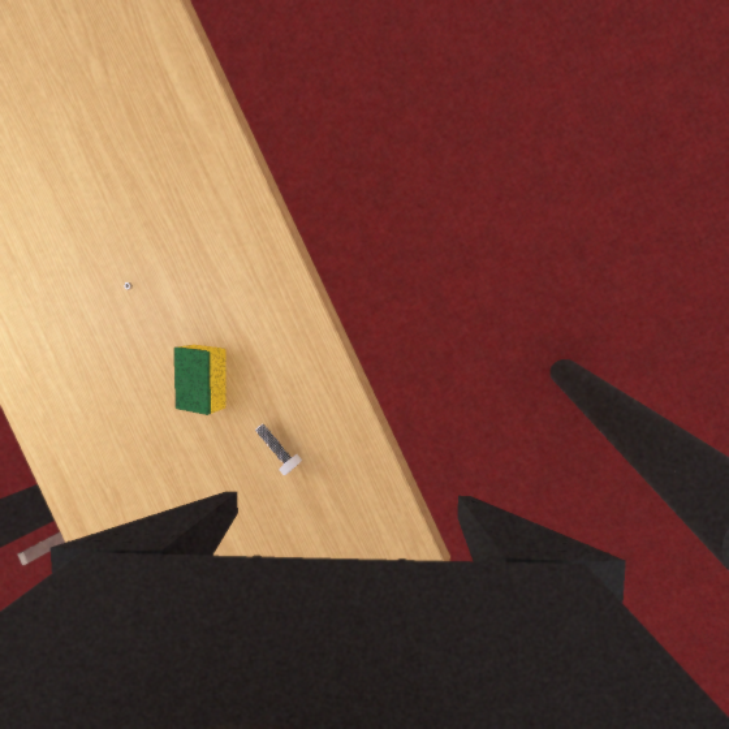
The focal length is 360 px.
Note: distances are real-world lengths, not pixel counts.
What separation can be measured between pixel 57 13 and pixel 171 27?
20.7 centimetres

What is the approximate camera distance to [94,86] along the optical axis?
50.2 cm

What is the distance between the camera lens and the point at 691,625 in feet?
3.95

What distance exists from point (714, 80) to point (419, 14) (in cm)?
88.7

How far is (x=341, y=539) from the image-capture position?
48.6 centimetres

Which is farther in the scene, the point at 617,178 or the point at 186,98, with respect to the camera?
the point at 617,178

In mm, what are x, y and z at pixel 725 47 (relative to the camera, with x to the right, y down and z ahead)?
(976, -857, 967)

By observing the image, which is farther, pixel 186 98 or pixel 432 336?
pixel 432 336

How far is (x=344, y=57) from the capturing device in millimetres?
1282

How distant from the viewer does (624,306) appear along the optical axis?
3.702ft

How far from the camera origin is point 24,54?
534 millimetres

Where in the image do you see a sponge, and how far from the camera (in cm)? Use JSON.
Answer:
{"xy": [199, 379], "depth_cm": 47.4}

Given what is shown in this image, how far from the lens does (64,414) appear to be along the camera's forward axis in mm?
629

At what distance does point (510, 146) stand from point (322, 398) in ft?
3.79

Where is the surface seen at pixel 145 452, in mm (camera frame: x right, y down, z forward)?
(-355, 142, 580)

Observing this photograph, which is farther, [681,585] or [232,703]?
[681,585]

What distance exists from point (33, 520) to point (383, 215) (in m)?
2.01

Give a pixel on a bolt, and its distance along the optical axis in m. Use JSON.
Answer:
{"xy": [277, 449], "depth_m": 0.473}

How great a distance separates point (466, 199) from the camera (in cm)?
122.5
